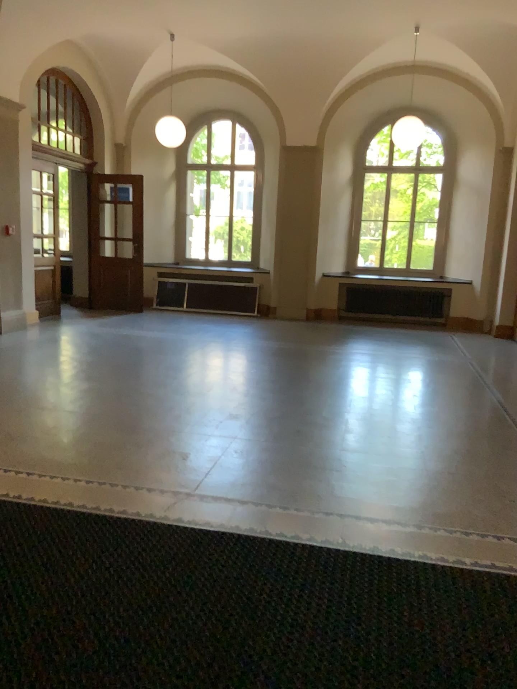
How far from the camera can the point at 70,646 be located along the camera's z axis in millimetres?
2090

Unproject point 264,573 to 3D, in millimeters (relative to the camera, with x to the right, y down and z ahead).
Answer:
(29, 1071, 2609)

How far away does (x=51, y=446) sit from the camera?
4004mm

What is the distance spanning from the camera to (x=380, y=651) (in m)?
2.13

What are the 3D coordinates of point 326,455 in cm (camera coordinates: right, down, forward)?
(49, 84, 410)

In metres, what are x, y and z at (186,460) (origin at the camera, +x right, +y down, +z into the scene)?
(-0.48, 0.83, 3.89)

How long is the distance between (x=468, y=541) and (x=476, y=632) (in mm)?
770

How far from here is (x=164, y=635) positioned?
217 cm

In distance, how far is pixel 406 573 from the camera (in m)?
2.67

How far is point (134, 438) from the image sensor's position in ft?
13.9

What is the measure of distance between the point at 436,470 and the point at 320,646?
201cm

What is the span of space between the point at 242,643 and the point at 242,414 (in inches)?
110

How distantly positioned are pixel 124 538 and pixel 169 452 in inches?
46.5

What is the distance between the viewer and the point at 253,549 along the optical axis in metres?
2.82

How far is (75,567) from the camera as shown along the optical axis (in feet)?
8.46

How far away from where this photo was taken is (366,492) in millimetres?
3514
